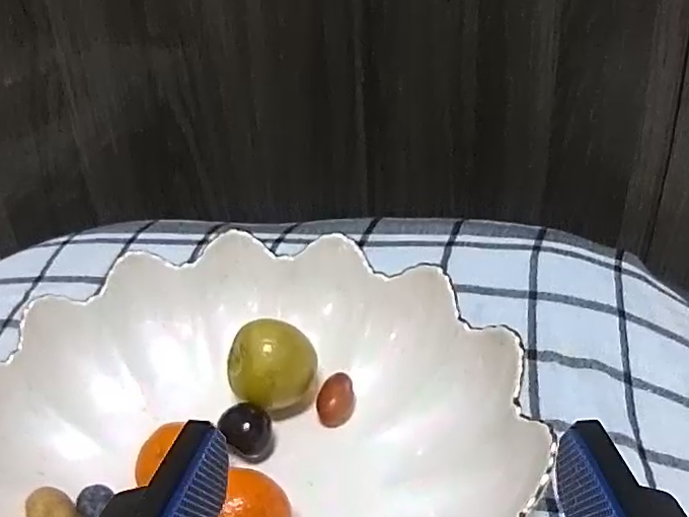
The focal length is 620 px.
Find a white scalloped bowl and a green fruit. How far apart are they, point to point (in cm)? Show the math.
White scalloped bowl: at (413, 502), depth ≈ 27.8 cm
Green fruit: at (273, 360), depth ≈ 30.5 cm
Difference in the image plane ≈ 9.5 cm
Depth difference = 30.5 − 27.8 = 2.7 cm
Straight-line distance = √(difference in the image plane² + depth difference²) = √(9.5² + 2.7²) = 9.9 cm
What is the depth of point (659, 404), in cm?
32.4
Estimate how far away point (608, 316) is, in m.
0.382
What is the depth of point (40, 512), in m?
0.241
